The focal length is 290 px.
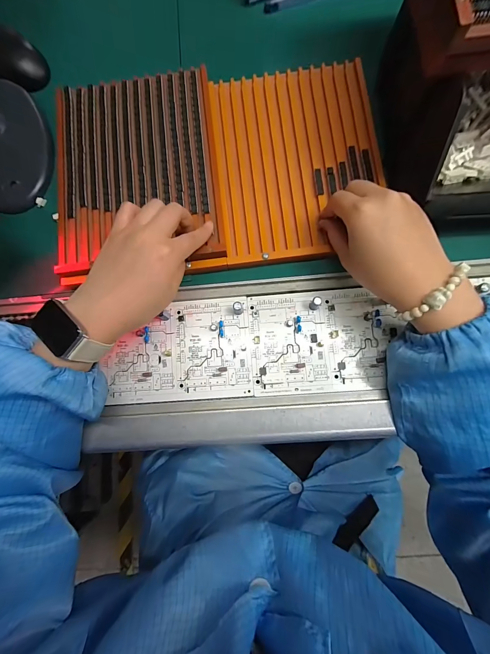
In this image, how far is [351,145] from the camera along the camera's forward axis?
339 millimetres

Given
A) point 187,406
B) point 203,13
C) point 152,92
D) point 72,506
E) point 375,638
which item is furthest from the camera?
point 72,506

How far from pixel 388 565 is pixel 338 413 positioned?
35.3 centimetres

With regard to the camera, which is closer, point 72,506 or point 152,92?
point 152,92

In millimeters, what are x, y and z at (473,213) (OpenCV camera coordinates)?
(215, -106, 288)

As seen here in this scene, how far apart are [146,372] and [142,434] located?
67 mm

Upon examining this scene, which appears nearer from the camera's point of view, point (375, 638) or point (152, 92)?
point (375, 638)

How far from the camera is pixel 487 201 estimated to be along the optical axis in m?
0.276

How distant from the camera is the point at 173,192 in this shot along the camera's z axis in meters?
0.316

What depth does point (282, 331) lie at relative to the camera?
1.060 feet

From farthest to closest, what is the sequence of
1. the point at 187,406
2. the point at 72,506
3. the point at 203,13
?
the point at 72,506
the point at 203,13
the point at 187,406

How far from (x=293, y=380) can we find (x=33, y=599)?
0.928 feet

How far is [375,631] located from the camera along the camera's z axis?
191 mm

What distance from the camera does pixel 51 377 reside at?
20.8cm

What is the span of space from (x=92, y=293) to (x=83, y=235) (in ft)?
0.407

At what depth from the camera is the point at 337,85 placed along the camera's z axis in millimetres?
358

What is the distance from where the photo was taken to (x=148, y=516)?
42.9 cm

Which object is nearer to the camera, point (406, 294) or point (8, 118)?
point (406, 294)

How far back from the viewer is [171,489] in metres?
0.439

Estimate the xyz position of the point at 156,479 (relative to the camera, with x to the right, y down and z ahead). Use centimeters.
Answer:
(-15.0, 25.6, 45.9)

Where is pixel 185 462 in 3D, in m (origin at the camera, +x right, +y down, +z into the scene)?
(-0.102, 0.230, 0.468)

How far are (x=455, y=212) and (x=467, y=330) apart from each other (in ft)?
0.416

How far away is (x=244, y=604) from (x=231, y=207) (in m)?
0.366
